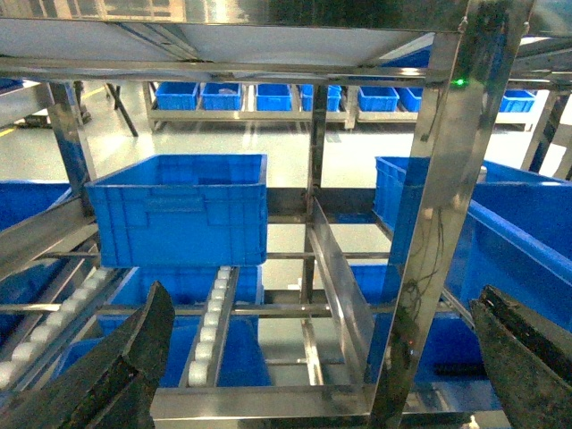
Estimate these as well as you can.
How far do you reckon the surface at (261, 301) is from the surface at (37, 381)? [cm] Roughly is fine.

69 centimetres

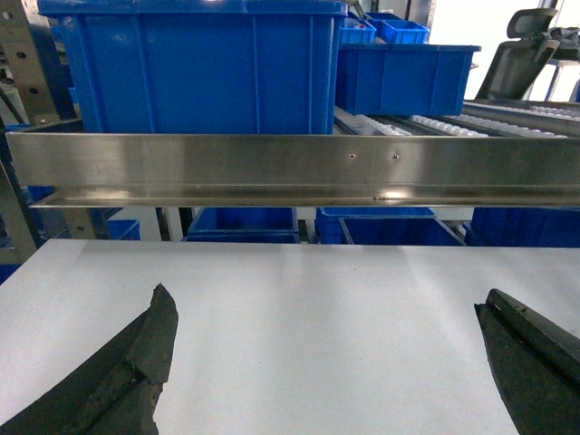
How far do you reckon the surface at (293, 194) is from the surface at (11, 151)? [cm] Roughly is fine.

38 centimetres

